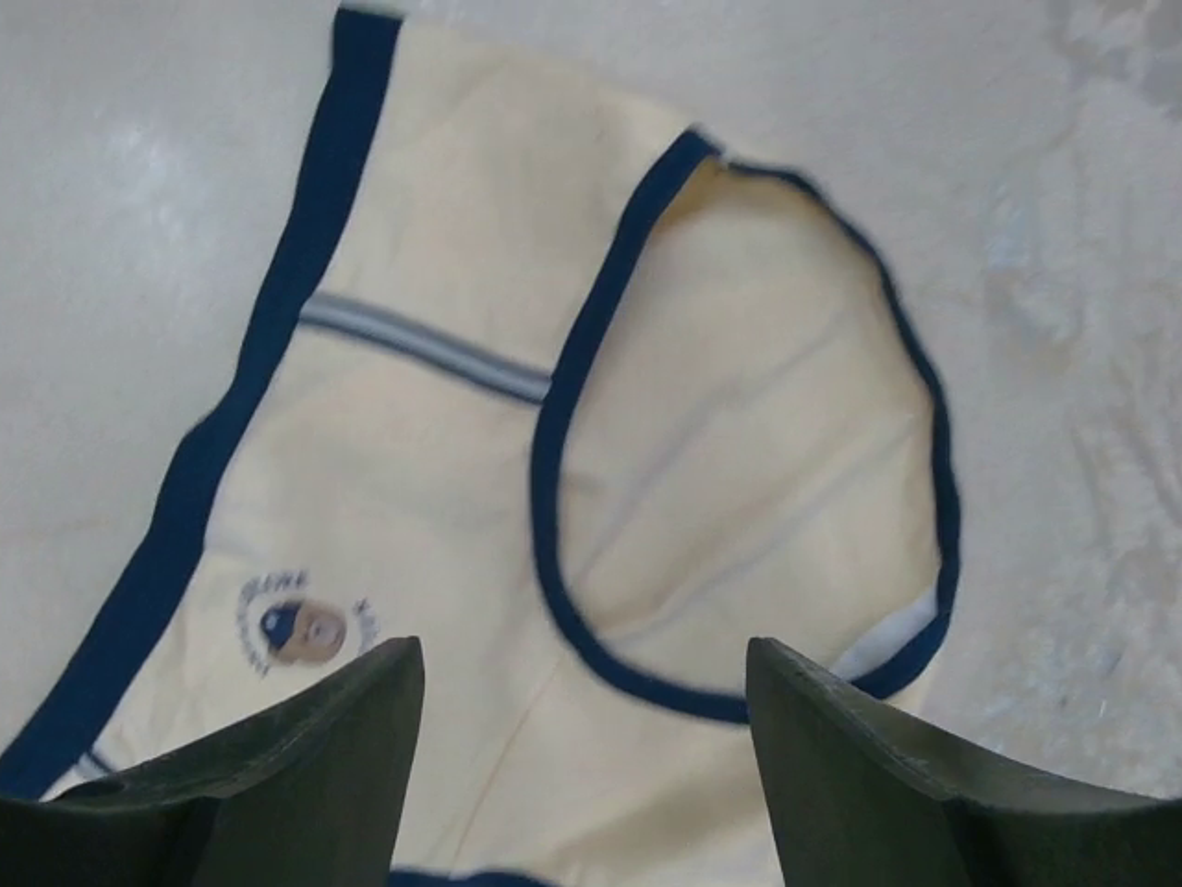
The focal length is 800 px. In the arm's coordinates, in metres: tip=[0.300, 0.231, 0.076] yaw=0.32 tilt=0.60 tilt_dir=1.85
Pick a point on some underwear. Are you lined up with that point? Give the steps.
Underwear: at (564, 453)
Spot straight below the gripper: (573, 555)
Offset right in the image: about -0.002 m
Offset up in the image: about 0.028 m
Image right, in the arm's axes = (cos(yaw), sin(yaw)) = (cos(0.32), sin(0.32)) = (0.949, 0.315)
Image up, in the arm's axes = (-sin(yaw), cos(yaw)) = (-0.315, 0.949)
Move = offset right * image right + offset up * image up = -0.002 * (0.949, 0.315) + 0.028 * (-0.315, 0.949) = (-0.011, 0.026) m
Goal = tip + move = (0.300, 0.231) + (-0.011, 0.026) = (0.289, 0.257) m
Distance to move = sqrt((-0.011)^2 + 0.026^2) = 0.028 m
Lined up (within 0.02 m)? 0.028 >= 0.02, so no
